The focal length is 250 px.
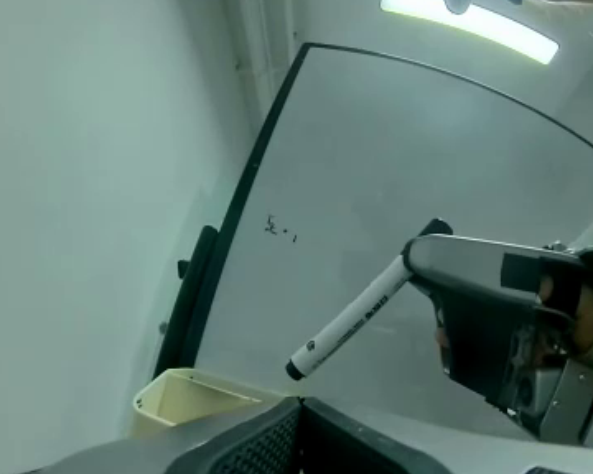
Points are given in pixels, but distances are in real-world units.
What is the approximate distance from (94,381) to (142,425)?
5.456 ft

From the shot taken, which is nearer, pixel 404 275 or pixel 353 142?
pixel 404 275

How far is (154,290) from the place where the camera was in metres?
1.68

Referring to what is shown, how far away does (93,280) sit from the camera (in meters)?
1.15

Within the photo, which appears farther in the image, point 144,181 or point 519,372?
point 144,181

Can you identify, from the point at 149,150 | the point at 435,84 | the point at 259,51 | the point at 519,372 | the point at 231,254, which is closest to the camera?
the point at 519,372

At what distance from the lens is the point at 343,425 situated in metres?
0.07

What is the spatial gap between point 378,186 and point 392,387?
27.7cm

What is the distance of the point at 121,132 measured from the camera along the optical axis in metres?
1.23

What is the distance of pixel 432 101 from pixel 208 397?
67.7 cm

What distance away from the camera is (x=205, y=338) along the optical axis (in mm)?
252

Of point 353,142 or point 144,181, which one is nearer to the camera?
point 353,142

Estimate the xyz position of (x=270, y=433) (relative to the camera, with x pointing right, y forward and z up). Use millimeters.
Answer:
(-9, 71, -70)

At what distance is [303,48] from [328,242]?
0.57 m

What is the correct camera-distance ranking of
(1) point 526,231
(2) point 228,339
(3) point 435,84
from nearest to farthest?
(2) point 228,339 < (1) point 526,231 < (3) point 435,84

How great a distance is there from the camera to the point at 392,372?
0.24m

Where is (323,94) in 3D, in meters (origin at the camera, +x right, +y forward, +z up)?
(0.053, 0.475, 0.286)

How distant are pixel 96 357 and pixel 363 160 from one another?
1725 mm

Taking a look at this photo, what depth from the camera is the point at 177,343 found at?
0.24m

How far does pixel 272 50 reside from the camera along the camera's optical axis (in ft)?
7.24

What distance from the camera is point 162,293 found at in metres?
1.78

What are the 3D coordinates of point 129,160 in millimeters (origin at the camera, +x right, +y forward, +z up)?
(-991, 1334, 489)

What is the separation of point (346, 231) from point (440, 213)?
15.8cm
